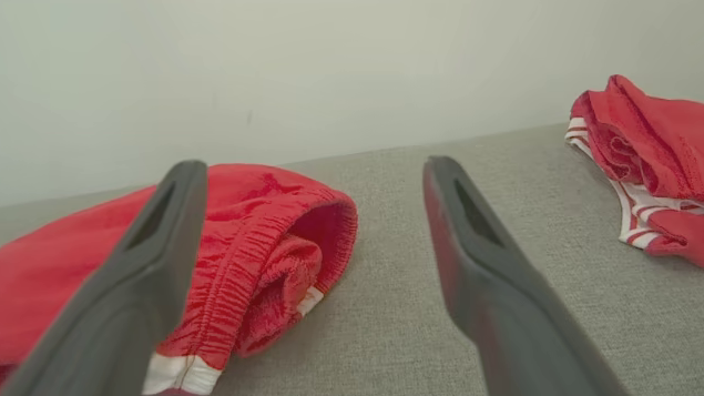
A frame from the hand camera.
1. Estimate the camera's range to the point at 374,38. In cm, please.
Looks like 58.3 cm.
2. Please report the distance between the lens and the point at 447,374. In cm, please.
I'd say 25.0 cm.
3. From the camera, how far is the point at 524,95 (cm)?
The point at 524,95 sits about 61.2 cm away.
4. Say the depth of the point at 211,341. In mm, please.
Roughly 220 mm from the viewpoint.
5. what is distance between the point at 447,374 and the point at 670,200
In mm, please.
I'd say 168 mm.
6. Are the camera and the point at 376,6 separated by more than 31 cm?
yes
